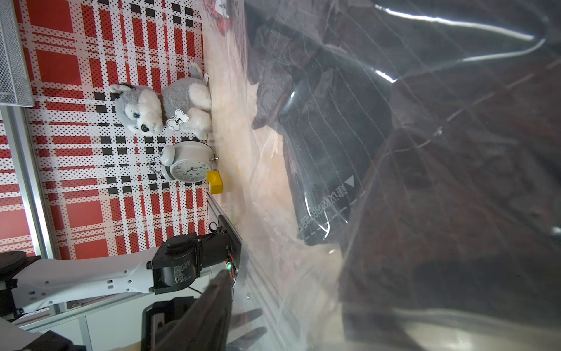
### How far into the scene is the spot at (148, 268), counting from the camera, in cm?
37.3

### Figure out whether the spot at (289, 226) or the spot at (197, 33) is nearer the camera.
spot at (289, 226)

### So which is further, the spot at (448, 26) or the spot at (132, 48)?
spot at (132, 48)

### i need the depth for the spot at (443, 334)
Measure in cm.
10.2

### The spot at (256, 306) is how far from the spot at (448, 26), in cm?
39.8

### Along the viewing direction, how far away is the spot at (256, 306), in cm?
34.6

